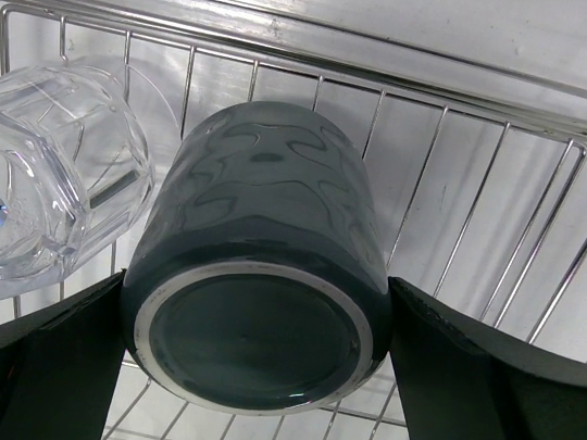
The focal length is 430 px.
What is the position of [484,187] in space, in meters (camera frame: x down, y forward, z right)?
(-0.018, 0.238, 0.105)

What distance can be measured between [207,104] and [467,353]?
185 millimetres

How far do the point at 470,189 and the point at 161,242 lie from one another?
0.610 feet

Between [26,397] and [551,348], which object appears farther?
[551,348]

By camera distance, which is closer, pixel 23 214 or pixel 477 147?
pixel 23 214

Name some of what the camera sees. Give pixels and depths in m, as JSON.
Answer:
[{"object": "mug", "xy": [261, 220], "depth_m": 0.110}, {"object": "tumbler", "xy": [27, 187], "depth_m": 0.127}]

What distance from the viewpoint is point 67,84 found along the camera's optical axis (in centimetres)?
15.9

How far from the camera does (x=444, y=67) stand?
8.48 inches

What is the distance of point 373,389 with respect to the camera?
29.7 cm

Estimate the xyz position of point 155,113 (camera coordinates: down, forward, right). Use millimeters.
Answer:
(-58, 229, -75)

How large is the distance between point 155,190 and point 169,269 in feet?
0.490

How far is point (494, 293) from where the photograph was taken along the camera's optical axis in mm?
262

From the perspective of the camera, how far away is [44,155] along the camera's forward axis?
12.5 centimetres

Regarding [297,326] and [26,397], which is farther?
[297,326]

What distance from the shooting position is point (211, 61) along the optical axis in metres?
0.218

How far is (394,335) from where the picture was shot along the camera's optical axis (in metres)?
0.134

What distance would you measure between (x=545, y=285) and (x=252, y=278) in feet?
0.736

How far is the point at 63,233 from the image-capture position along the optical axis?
0.133 metres
